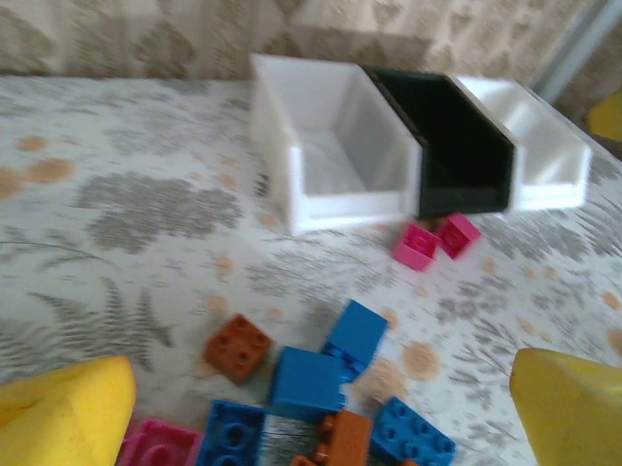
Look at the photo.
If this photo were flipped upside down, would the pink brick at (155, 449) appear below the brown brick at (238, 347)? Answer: no
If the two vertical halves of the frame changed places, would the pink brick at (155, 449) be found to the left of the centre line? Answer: no
